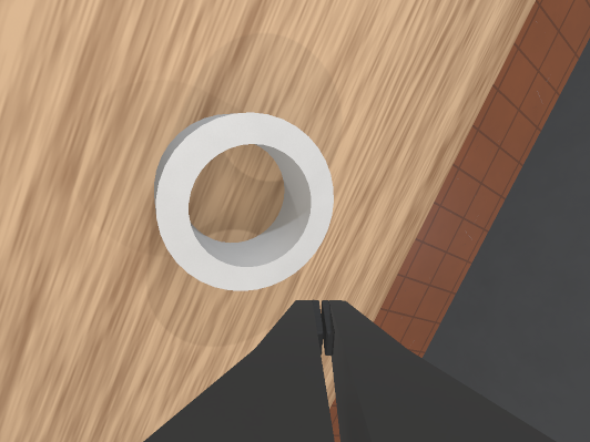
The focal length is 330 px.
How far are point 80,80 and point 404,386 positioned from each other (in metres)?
0.221

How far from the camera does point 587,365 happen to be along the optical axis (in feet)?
1.383

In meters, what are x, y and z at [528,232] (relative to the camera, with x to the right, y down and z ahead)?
(0.390, 0.019, 0.540)

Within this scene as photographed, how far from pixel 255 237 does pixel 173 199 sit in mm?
87

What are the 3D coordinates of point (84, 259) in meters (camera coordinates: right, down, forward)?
(-0.136, 0.025, 0.214)

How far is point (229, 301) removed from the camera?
263 millimetres

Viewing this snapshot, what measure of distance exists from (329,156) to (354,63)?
2.75 inches

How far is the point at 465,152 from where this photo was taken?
1.052ft

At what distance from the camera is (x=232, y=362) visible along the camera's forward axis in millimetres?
280

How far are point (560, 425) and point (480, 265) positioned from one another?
25.8 cm

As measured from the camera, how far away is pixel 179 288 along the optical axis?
24.4cm

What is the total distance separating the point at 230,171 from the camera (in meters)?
0.236

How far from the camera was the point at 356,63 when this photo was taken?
25.2 centimetres

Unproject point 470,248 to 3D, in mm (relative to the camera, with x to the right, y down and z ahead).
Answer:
(198, 31, 364)

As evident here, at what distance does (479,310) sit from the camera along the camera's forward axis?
0.564 m

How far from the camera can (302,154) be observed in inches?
7.96
